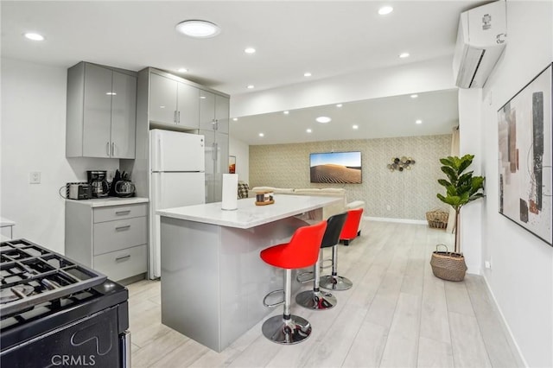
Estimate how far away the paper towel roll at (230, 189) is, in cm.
233.8
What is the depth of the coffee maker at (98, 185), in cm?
356.2
